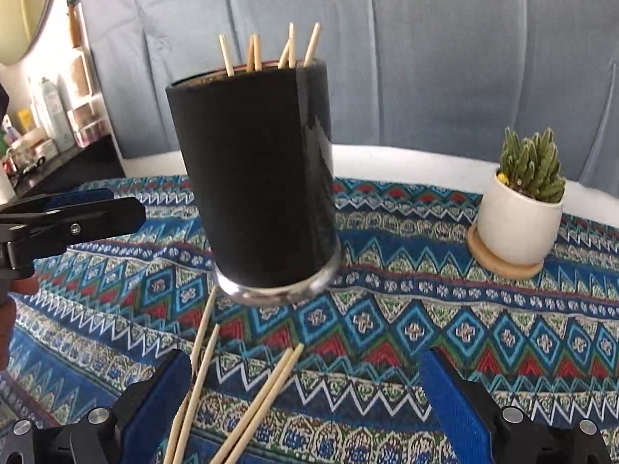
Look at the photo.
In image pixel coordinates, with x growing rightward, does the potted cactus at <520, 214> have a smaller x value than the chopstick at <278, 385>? no
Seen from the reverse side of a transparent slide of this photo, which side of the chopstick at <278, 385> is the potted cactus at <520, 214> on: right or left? left
